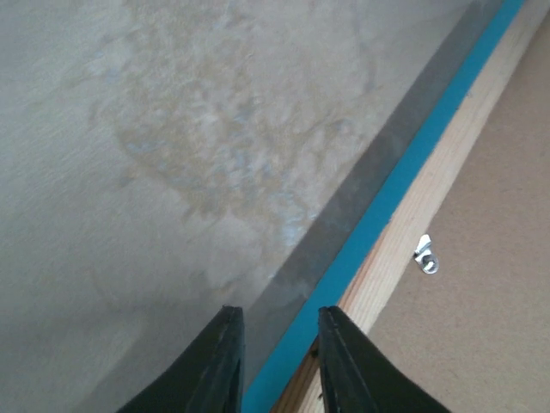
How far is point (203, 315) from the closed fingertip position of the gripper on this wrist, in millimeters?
27

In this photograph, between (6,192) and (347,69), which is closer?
(6,192)

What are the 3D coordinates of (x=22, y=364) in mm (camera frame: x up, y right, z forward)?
(-42, -68, 89)

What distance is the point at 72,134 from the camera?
101 millimetres

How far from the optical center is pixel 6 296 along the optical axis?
9.0cm

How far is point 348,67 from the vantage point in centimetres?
14.1

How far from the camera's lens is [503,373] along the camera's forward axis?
0.441 ft

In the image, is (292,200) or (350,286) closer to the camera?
(350,286)

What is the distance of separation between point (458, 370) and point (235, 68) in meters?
0.142

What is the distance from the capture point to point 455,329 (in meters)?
0.130

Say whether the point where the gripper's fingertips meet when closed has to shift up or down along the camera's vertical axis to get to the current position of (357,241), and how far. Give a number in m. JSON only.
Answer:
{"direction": "up", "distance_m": 0.022}

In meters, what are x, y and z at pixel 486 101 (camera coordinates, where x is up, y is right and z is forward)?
(0.044, 0.088, 0.139)

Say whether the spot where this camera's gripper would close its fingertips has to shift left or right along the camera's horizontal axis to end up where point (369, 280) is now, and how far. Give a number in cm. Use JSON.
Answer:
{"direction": "right", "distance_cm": 2.7}

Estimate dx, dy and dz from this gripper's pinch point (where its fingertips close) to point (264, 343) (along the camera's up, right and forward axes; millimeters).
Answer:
(-11, -5, 16)

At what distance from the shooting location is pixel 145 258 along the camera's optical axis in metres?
0.103

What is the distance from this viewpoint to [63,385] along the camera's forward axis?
0.091 metres

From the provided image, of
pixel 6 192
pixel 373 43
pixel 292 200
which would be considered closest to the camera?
pixel 6 192

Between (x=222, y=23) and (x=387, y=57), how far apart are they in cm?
7.4

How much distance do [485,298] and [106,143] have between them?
0.155 metres

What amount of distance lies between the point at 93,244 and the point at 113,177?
2.1 centimetres

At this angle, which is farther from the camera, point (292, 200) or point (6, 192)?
point (292, 200)

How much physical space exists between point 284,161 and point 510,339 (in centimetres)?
11.9

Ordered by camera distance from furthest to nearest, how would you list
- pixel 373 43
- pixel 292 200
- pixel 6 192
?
pixel 373 43 → pixel 292 200 → pixel 6 192

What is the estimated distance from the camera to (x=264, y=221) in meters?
0.118

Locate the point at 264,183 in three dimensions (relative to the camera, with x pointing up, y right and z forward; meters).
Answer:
(0.009, -0.004, 0.120)

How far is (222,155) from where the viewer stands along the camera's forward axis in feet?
0.382
